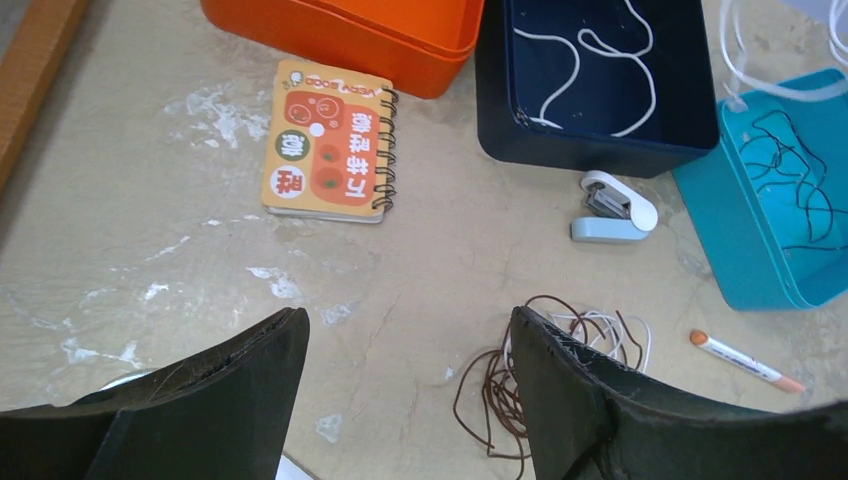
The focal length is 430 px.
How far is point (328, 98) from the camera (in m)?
0.29
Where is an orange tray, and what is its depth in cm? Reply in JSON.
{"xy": [307, 29], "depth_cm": 27.7}
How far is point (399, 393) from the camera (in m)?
0.28
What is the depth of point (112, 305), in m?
0.24
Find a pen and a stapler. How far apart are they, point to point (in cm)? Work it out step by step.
Pen: pixel (702, 340), depth ≈ 35.7 cm
Stapler: pixel (625, 220), depth ≈ 33.6 cm
Difference across the image ≈ 12.4 cm
Depth difference = 35.7 - 33.6 = 2.1 cm
Distance = √(difference across the image² + depth difference²) = √(12.4² + 2.1²) = 12.6 cm
